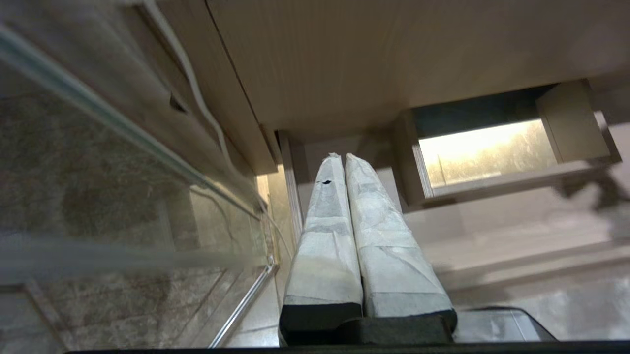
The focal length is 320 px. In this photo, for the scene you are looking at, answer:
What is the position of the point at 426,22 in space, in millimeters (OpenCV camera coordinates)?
(131, -180, 355)

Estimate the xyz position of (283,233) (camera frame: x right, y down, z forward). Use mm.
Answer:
(-82, 156, 966)

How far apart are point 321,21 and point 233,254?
1.325 ft

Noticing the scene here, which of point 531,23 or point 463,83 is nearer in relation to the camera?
point 531,23

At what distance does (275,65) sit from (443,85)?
303mm

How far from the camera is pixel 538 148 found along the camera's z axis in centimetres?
78.4

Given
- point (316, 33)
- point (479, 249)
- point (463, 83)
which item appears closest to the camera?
point (316, 33)

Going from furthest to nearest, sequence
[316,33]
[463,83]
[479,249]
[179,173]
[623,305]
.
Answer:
[623,305]
[479,249]
[463,83]
[179,173]
[316,33]

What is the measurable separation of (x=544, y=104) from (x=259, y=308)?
0.910 m

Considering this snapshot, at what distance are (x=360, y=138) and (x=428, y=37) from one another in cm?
39.2

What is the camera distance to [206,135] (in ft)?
1.409

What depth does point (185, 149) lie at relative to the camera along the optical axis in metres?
0.413

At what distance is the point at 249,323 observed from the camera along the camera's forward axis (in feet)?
2.896

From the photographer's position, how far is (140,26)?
267 mm

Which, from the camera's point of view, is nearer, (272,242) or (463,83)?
(463,83)

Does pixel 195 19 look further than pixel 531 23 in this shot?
No

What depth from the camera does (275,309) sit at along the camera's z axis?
896 millimetres

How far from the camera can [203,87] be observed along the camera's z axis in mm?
394

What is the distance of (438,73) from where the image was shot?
48.1cm

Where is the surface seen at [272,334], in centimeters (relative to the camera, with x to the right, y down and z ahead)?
(-10.2, 41.7, 86.7)

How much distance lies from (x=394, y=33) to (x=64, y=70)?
1.045 ft

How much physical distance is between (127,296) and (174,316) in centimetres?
14.8

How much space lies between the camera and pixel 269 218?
949 millimetres
